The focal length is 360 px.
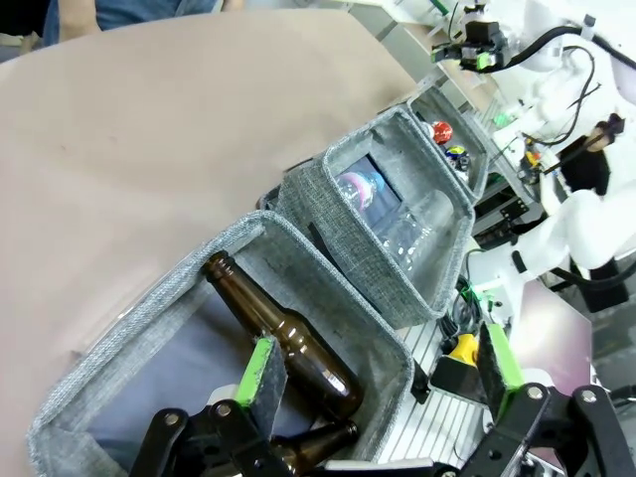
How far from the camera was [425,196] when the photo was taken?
23.11 inches

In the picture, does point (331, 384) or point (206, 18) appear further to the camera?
point (206, 18)

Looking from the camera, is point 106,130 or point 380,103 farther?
point 380,103

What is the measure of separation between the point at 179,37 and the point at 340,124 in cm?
30.4

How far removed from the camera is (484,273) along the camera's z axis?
83.0 cm

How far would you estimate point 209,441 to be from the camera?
3.52 inches

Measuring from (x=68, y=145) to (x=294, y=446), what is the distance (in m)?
0.366

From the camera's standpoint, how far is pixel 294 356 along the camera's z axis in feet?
0.966

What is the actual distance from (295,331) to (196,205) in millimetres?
176

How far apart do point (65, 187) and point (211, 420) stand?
30.9cm

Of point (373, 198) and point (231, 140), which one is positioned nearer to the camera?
point (231, 140)

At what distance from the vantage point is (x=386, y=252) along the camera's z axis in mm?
354

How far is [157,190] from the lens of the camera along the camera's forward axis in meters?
0.347

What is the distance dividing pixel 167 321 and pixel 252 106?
0.331 metres

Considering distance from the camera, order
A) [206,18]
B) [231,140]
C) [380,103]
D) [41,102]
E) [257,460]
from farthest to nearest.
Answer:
[380,103] → [206,18] → [231,140] → [41,102] → [257,460]

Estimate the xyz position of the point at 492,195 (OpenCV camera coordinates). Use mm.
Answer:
(1086, -305, 2065)

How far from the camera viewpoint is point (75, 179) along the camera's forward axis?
0.294m

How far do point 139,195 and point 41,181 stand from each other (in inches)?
4.19

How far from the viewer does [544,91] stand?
1.428 metres

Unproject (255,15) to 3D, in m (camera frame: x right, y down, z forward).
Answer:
(-0.123, -0.448, 0.602)

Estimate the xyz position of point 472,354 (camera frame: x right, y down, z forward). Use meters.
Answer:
(0.317, 0.227, 0.675)

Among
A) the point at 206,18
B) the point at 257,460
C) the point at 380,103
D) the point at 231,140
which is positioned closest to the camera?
the point at 257,460

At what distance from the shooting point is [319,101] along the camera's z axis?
0.586 m
